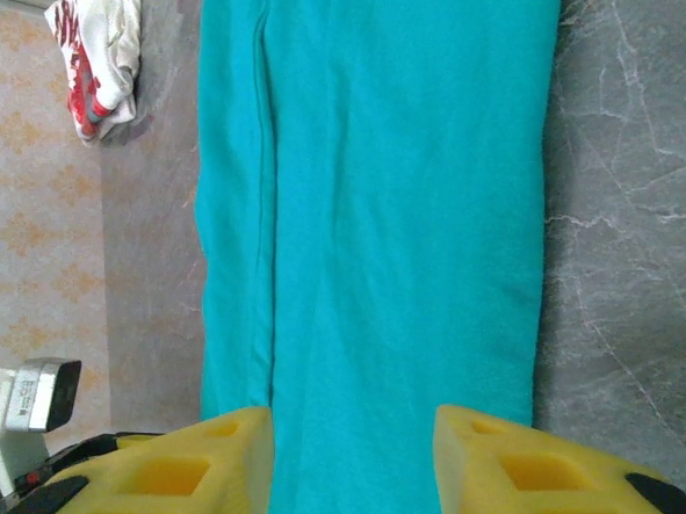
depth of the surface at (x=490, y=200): 4.9 in.
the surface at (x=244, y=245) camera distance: 9.8 in.
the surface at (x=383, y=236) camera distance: 6.3 in.
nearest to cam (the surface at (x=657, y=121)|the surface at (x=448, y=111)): The surface at (x=657, y=121).
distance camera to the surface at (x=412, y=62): 5.8 in.
